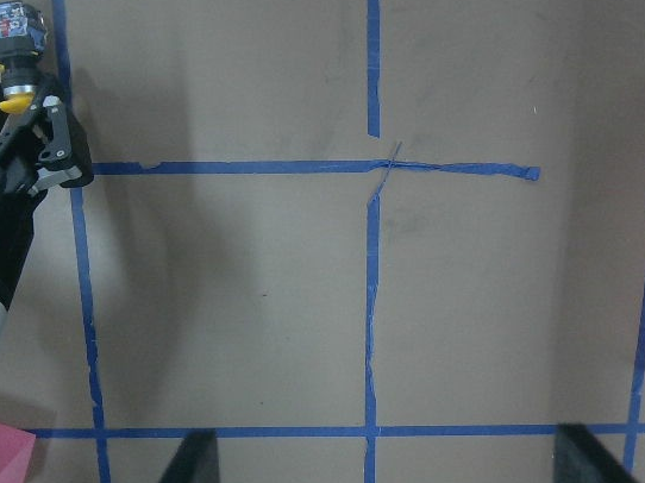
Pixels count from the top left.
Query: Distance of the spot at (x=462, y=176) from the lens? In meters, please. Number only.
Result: 0.446
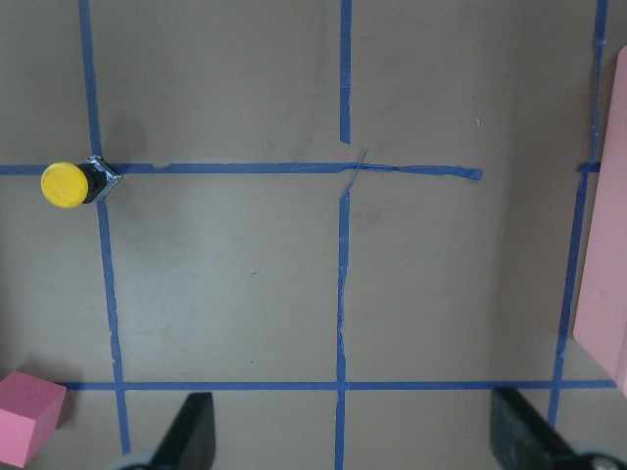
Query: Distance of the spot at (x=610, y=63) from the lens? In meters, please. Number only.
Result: 0.426
